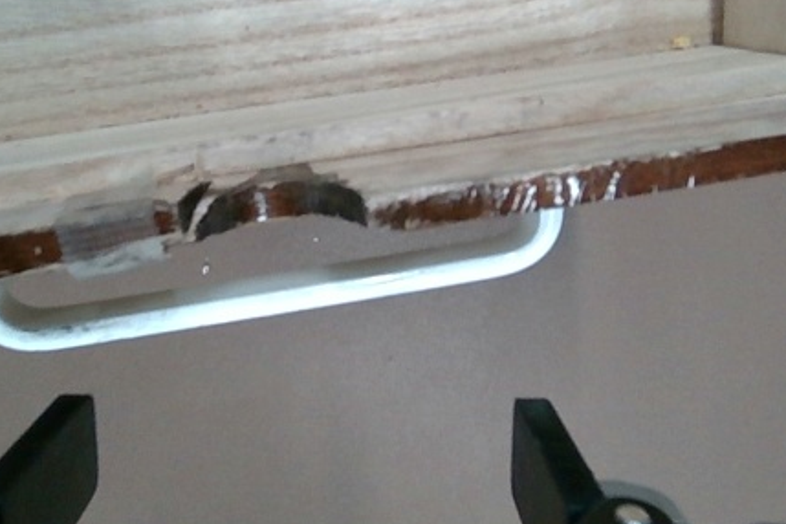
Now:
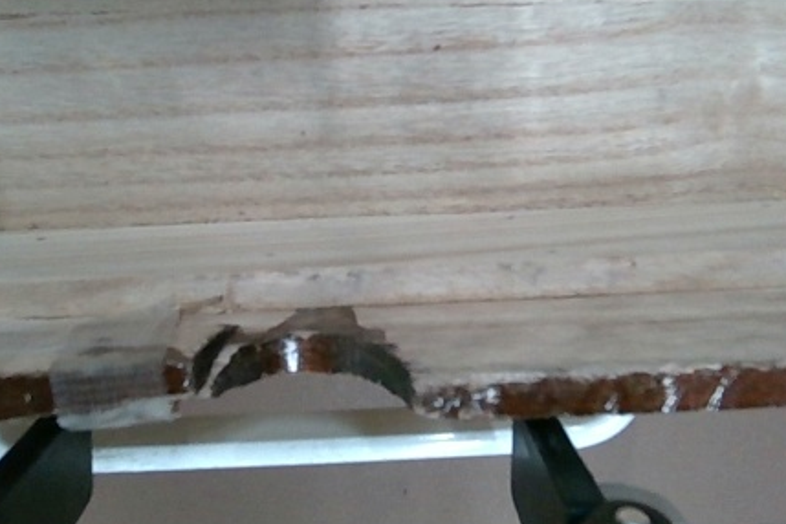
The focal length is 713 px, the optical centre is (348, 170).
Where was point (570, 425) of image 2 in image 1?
[511, 249]
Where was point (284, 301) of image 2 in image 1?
[248, 164]
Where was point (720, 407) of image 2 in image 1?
[616, 196]
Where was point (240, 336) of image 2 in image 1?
[214, 190]
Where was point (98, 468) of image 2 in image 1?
[97, 340]
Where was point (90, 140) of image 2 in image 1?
[53, 51]
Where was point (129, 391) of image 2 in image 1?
[125, 234]
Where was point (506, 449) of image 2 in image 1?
[452, 280]
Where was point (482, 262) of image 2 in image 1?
[415, 113]
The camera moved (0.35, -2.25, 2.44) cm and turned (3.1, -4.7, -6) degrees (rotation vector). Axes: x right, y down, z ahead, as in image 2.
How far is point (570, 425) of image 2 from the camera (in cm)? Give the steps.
Same point in image 1: (511, 249)
Lens distortion: small
With the camera's turn undone = (511, 249) rotated by (-3.1, 4.7, 6) degrees = (564, 311)
Disparity in y = 311 − 425 = -114 px
Pixels from centre = 311 − 170 = 141 px
Depth = (focal length × move down − pixels from centre × move ahead) ÷ disparity = (713 × (-2.25) − 141 × 2.44) ÷ (-114) = (-1604.25 − 344.04) ÷ (-114) = -1948.29 ÷ (-114) = 17.1 cm
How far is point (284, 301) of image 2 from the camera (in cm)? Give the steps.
Same point in image 1: (248, 164)
Lens distortion: small
With the camera's turn undone = (248, 164) rotated by (-3.1, 4.7, 6) degrees = (306, 195)
Disparity in y = 195 − 301 = -106 px
Pixels from centre = 195 − 170 = 25 px
Depth = (focal length × move down − pixels from centre × move ahead) ÷ disparity = (713 × (-2.25) − 25 × 2.44) ÷ (-106) = (-1604.25 − 61) ÷ (-106) = -1665.25 ÷ (-106) = 15.7 cm
